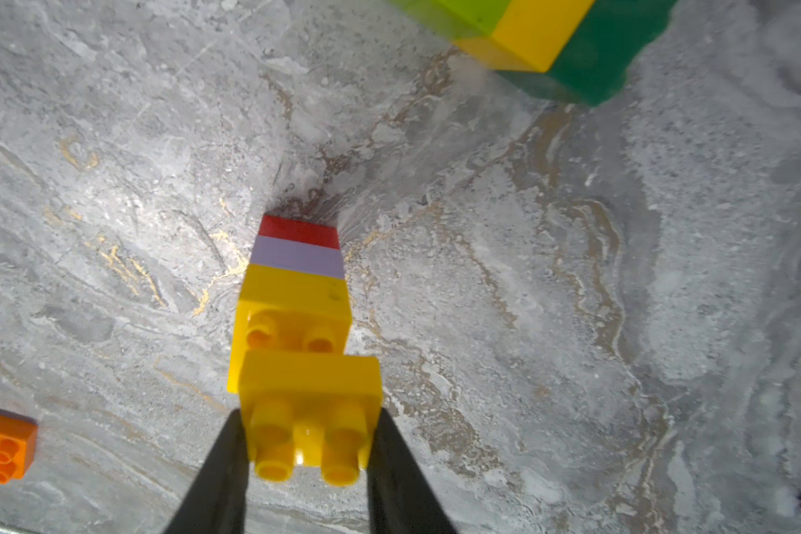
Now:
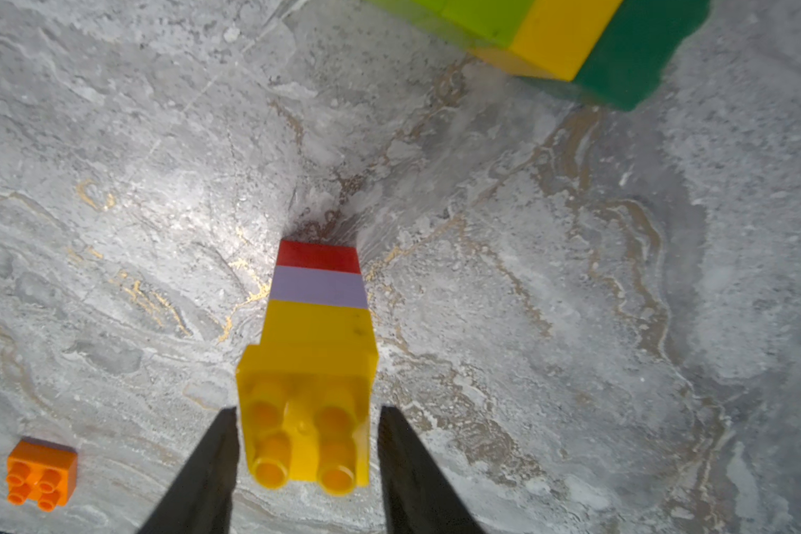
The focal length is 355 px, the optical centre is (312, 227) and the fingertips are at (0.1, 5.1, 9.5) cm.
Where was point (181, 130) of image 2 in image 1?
[172, 94]
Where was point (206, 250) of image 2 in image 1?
[188, 219]
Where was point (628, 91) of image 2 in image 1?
[595, 87]
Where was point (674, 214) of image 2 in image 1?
[632, 217]
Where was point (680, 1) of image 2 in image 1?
[644, 8]
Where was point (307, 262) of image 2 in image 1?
[289, 237]
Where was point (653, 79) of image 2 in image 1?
[617, 78]
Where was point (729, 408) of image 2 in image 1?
[672, 407]
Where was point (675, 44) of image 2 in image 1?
[638, 48]
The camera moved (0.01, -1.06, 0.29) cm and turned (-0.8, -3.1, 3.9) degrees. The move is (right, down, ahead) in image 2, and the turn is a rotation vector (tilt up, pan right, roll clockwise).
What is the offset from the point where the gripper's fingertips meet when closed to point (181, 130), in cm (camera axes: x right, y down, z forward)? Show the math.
In image 1: (172, 94)
Lens distortion: small, but non-square pixels can throw off triangulation
Depth ≈ 12.8 cm
Right of the camera ≈ -4.7 cm
Down from the camera ≈ -3.2 cm
Offset = (right, down, depth) - fingertips = (-4.7, -3.2, 12.8) - (0.1, 5.1, 9.5) = (-4.8, -8.3, 3.3) cm
Between the fingers? no
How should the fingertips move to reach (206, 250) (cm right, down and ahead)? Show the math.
In image 1: (188, 219)
Lens distortion: small, but non-square pixels can throw off triangulation
Depth ≈ 14.7 cm
Right of the camera = (x - centre x) · depth / focal length = (206 - 312) · 14.7 / 355 = -4.4 cm
Down from the camera = (y - centre y) · depth / focal length = (250 - 227) · 14.7 / 355 = 1.0 cm
Offset = (right, down, depth) - fingertips = (-4.4, 1.0, 14.7) - (0.1, 5.1, 9.5) = (-4.5, -4.1, 5.2) cm
Between the fingers? no
